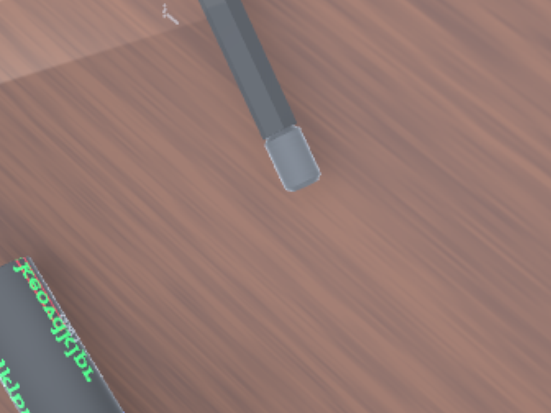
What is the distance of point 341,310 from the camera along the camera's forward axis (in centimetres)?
10.1

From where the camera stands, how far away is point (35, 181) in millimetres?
116

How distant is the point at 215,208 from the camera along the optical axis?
10.4 cm

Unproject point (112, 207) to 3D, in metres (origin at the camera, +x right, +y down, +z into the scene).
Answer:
(-0.040, 0.000, 0.112)

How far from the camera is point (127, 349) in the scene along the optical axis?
4.70 inches

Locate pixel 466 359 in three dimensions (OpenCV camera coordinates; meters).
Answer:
(0.036, 0.030, 0.097)

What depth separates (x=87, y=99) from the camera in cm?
10.7

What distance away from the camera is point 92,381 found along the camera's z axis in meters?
0.113

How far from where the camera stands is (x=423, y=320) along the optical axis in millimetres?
97

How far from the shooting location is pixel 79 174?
112 mm

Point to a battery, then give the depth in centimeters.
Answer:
(53, 382), 10.6 centimeters
